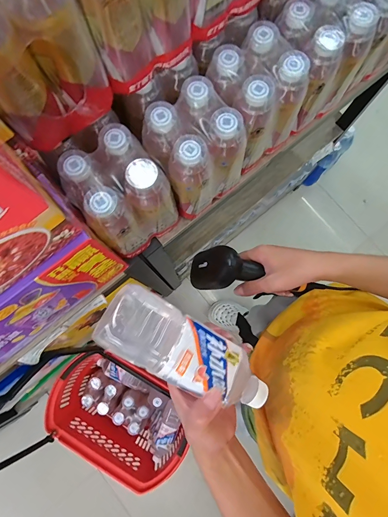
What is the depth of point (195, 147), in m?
0.418
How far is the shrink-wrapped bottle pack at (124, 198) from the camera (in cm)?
46.7
